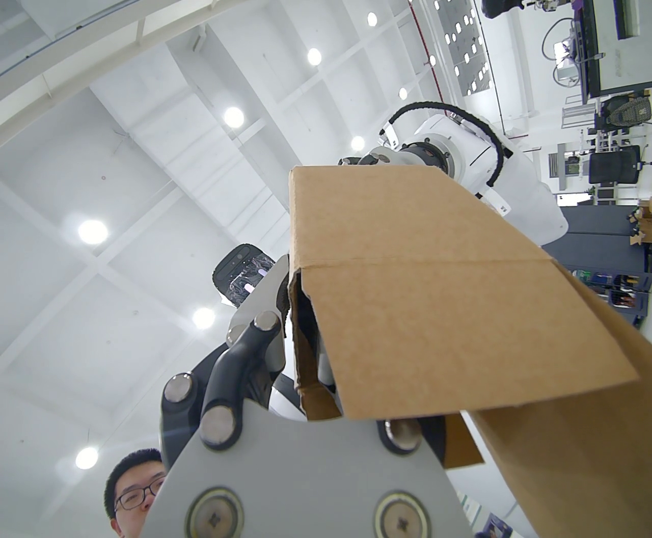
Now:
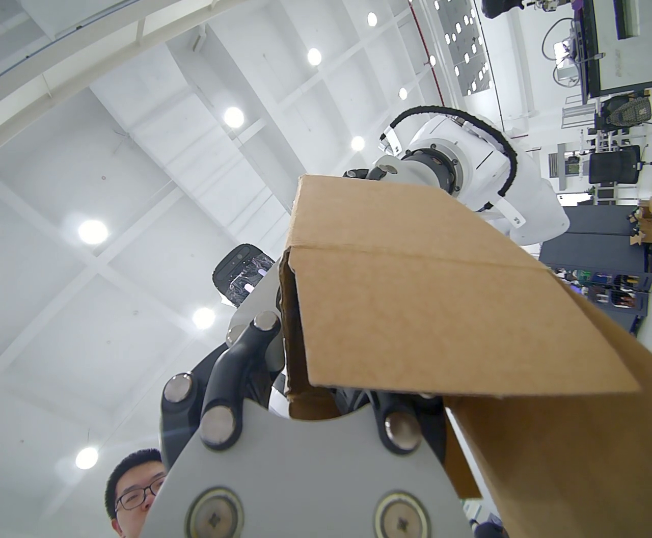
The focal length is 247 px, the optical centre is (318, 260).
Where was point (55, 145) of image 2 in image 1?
[55, 145]
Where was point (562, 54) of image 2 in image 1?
[562, 54]
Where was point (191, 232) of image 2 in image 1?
[191, 232]
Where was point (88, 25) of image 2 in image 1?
[88, 25]
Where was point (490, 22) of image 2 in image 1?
[490, 22]
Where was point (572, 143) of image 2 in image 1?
[572, 143]
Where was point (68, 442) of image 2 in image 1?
[68, 442]
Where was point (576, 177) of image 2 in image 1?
[576, 177]
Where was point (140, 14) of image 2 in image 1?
[140, 14]
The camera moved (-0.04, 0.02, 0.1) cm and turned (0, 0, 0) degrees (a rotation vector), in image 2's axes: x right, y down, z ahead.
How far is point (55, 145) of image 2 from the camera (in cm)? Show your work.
Match in image 1: (55, 145)
Lens distortion: too large to triangulate
Depth by eye ≈ 236.0 cm
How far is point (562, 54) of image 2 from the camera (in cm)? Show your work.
Match in image 1: (562, 54)
Lens distortion: too large to triangulate
Depth by eye ≈ 359.4 cm
